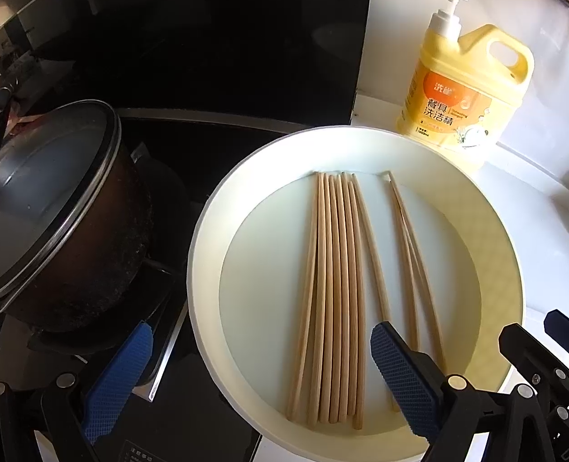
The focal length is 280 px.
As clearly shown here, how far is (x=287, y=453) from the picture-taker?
17.8 cm

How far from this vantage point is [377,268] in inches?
9.40

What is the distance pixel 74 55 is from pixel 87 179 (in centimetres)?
41.2

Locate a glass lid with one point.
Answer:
[35, 214]

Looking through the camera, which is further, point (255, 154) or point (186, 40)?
point (186, 40)

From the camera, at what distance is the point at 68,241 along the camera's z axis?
11.5 centimetres

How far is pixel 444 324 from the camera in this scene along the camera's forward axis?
8.49 inches

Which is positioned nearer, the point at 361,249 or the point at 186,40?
the point at 361,249

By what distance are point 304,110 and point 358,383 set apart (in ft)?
1.032

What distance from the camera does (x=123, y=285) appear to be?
178 mm

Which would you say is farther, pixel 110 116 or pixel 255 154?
pixel 255 154

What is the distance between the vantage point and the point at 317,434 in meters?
0.163

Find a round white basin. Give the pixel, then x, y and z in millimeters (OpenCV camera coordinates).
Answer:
[488, 224], at (204, -10, 222)

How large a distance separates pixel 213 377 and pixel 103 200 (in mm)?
123

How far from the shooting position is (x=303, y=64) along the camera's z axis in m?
0.280

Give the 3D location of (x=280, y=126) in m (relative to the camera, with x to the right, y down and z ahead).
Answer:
(-0.004, -0.145, 0.365)

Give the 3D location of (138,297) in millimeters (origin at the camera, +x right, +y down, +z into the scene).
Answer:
(-118, 54, 198)

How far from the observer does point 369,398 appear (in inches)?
7.28

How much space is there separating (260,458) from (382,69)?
472mm
